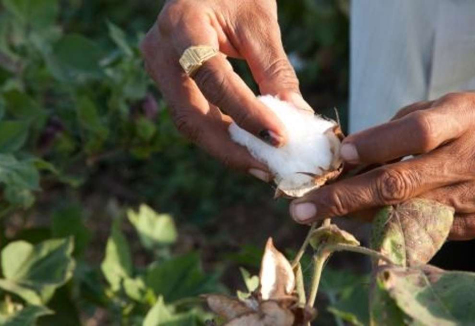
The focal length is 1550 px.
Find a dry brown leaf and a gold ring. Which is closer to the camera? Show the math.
Dry brown leaf: pixel (411, 230), depth ≈ 71.7 cm
Gold ring: pixel (196, 58), depth ≈ 80.0 cm
Compare the depths: 71.7 < 80.0
Closer to the camera: dry brown leaf
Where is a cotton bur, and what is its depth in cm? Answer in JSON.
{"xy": [298, 149], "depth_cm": 76.4}
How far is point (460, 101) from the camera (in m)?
0.782
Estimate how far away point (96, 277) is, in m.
1.050
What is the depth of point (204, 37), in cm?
81.8
